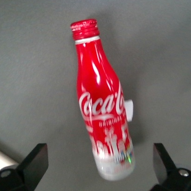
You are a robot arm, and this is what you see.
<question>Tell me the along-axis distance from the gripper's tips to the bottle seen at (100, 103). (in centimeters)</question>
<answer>2.7 cm ahead.</answer>
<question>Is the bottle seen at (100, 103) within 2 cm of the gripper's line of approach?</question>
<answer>no</answer>
